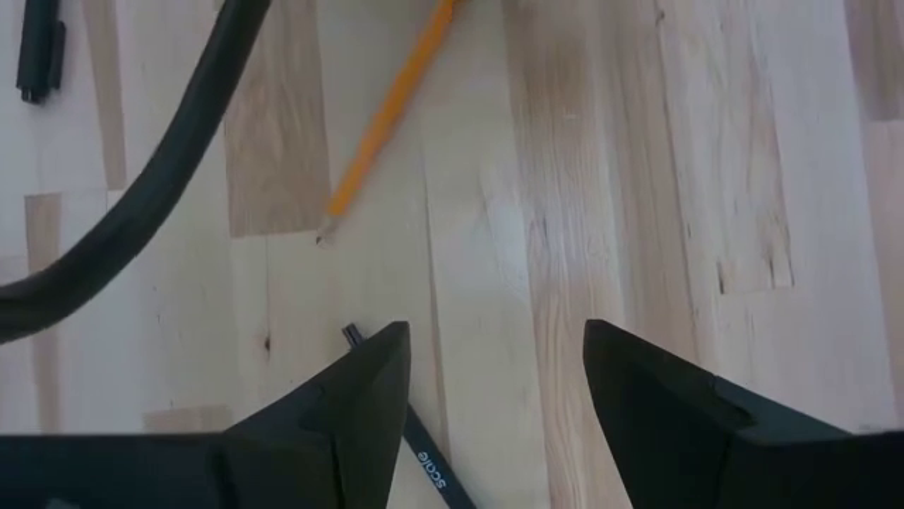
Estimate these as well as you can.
Question: Verify: TCP axis passes within 4 cm of the black pen located at [431, 458]. Yes or no?
Answer: no

Question: Is the orange pencil located at [403, 89] right of the gripper or left of it?
Answer: left

Question: up or down in the picture so the gripper points at the orange pencil located at [403, 89]
Answer: up

Question: By how much should the gripper move forward to bring its tips level with the black pen located at [431, 458]? I need it in cm.
Answer: 5.9 cm

Question: Along the approach direction, how far is the orange pencil located at [403, 89] past the fingertips? I need it in cm.
Answer: 13.0 cm

